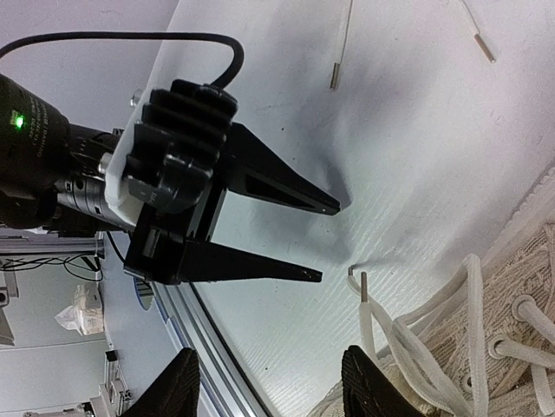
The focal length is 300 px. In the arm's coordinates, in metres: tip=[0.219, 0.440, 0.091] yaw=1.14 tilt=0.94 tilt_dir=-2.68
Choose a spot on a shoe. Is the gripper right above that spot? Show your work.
Shoe: pixel (474, 356)
Where the gripper would land: (278, 359)
Gap right in the picture: about 0.058 m
Gap up in the picture: about 0.001 m
Picture right, in the arm's axes = (cos(yaw), sin(yaw)) = (cos(1.14), sin(1.14)) = (0.418, 0.909)
Picture up, in the arm's axes = (-sin(yaw), cos(yaw)) = (-0.909, 0.418)
Move = gap right * picture right + gap up * picture up = 0.058 * (0.418, 0.909) + 0.001 * (-0.909, 0.418) = (0.023, 0.053) m
New position = tip + move = (0.219, 0.440) + (0.023, 0.053) = (0.242, 0.493) m
Length of the move = sqrt(0.023^2 + 0.053^2) = 0.058 m
Lined up (within 0.02 m)? 0.058 >= 0.02, so no
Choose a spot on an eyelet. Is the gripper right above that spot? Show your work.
Eyelet: pixel (525, 297)
Where the gripper would land: (278, 359)
Gap right in the picture: about 0.073 m
Gap up in the picture: about 0.020 m
Picture right, in the arm's axes = (cos(yaw), sin(yaw)) = (cos(1.14), sin(1.14)) = (0.418, 0.909)
Picture up, in the arm's axes = (-sin(yaw), cos(yaw)) = (-0.909, 0.418)
Move = gap right * picture right + gap up * picture up = 0.073 * (0.418, 0.909) + 0.020 * (-0.909, 0.418) = (0.012, 0.075) m
New position = tip + move = (0.219, 0.440) + (0.012, 0.075) = (0.231, 0.515) m
Length of the move = sqrt(0.012^2 + 0.075^2) = 0.076 m
Lined up (within 0.02 m)? 0.076 >= 0.02, so no
